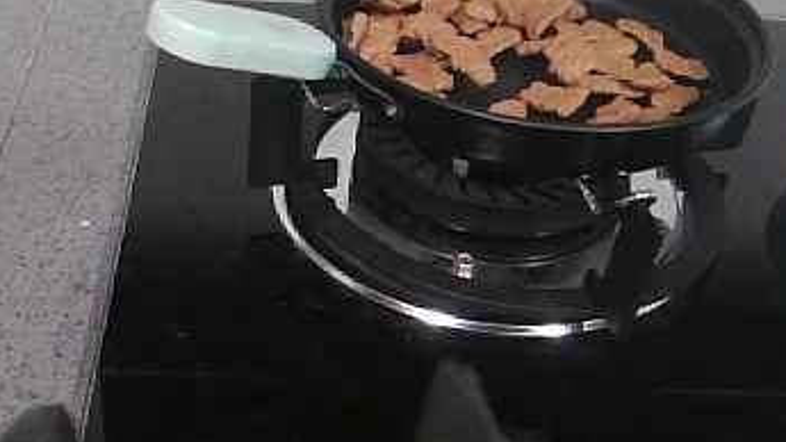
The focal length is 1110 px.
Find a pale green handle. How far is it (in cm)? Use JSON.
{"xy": [210, 35], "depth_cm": 32.3}
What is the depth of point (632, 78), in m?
0.42
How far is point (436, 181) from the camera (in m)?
0.42
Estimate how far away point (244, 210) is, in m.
0.45
